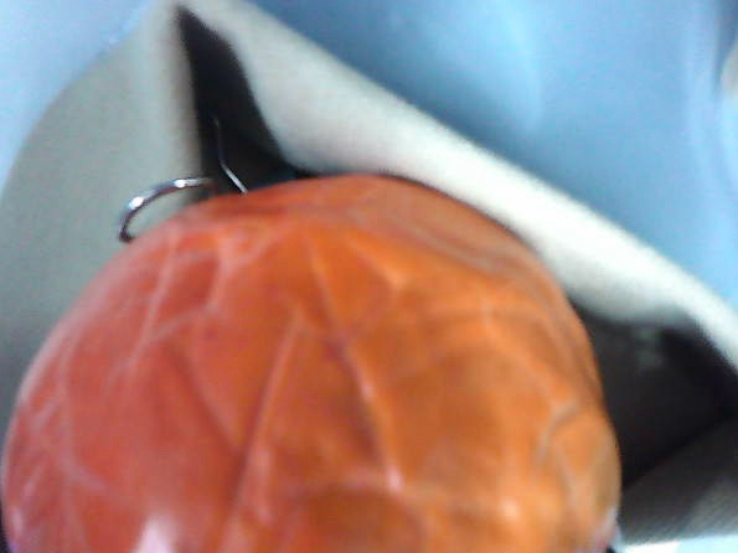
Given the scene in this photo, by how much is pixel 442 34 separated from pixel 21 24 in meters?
0.084

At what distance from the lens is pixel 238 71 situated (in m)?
0.105

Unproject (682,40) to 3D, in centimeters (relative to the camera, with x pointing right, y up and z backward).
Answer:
(6.3, 4.7, -11.1)

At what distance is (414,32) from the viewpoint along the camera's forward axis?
0.367 feet

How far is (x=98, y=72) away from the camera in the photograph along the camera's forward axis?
4.38 inches

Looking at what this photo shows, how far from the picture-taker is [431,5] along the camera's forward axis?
0.111 meters

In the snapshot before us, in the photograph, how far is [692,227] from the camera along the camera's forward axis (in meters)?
0.120

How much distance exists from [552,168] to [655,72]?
0.089ft

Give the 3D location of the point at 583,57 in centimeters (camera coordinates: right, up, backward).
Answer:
(4.3, 4.4, -11.2)

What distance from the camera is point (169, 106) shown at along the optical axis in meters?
0.104

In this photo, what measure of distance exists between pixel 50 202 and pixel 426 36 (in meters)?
0.084

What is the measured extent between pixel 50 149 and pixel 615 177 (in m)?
0.117

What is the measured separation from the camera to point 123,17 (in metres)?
0.113

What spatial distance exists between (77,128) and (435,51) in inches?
2.90

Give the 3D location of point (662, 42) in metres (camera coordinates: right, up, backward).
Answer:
(0.059, 0.047, -0.111)

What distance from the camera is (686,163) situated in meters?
0.117

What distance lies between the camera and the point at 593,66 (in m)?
0.113

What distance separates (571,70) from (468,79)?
0.021 meters
